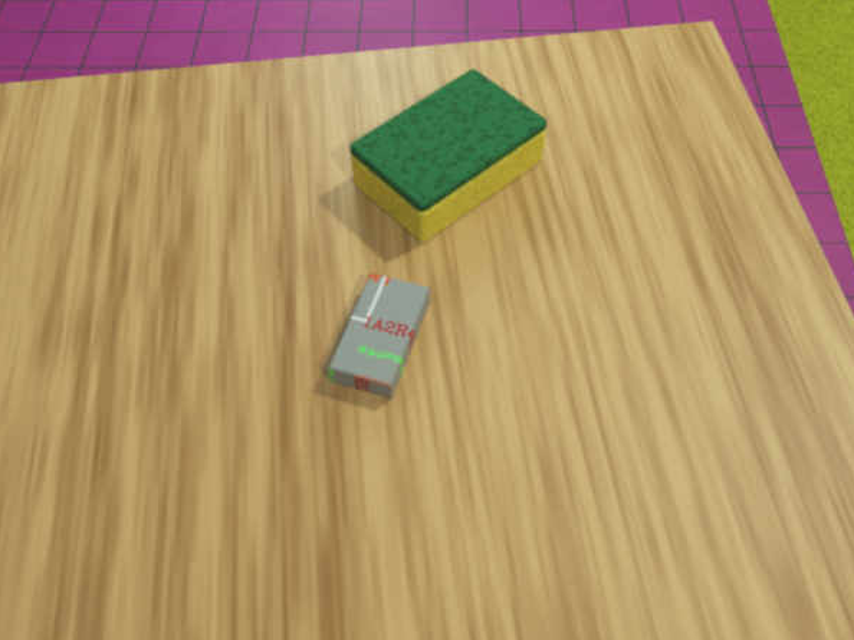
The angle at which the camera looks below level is 56°.
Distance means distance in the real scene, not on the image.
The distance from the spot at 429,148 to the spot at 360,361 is 12.2 cm.
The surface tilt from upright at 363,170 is 1°.
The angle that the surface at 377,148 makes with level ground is 0°.
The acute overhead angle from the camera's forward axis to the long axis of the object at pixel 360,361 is 19°.
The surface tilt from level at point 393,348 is 0°.
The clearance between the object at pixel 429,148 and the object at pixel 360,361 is 3.4 cm.
